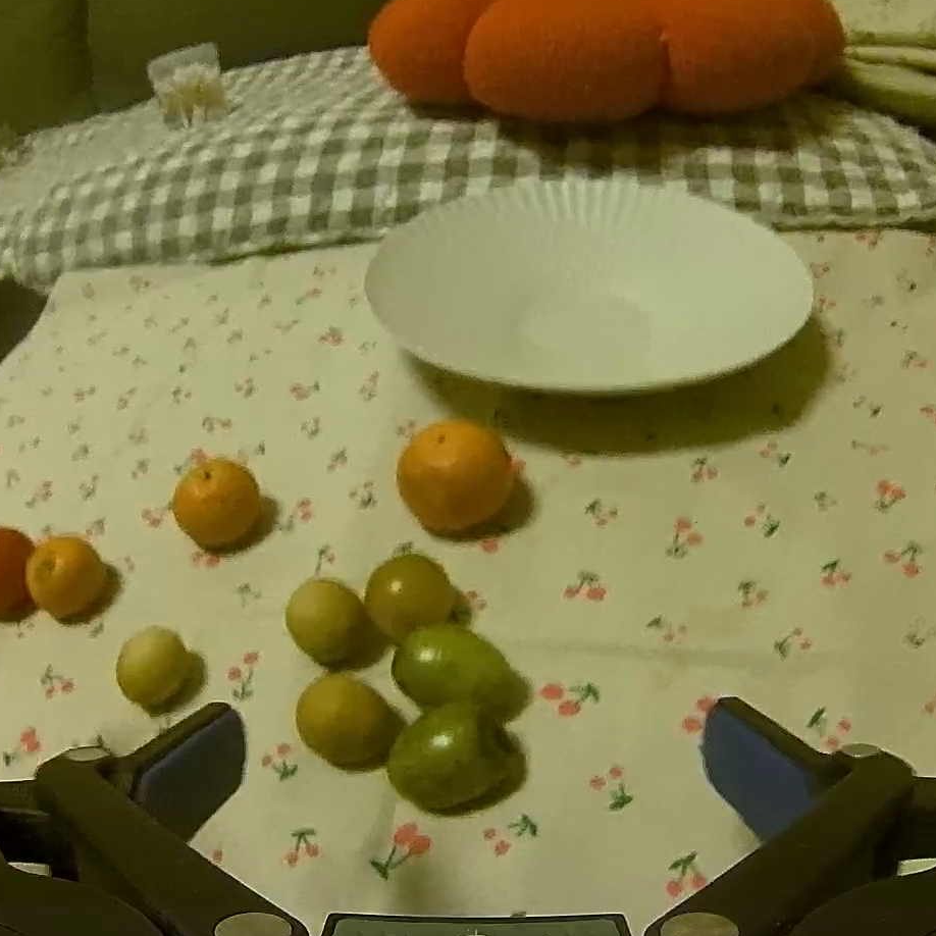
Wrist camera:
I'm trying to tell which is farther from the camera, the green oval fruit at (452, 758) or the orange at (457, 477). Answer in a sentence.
The orange is the farther one.
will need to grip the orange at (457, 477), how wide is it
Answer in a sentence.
I'd put it at 4.0 cm.
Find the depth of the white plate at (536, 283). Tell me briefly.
Close to 38.2 cm.
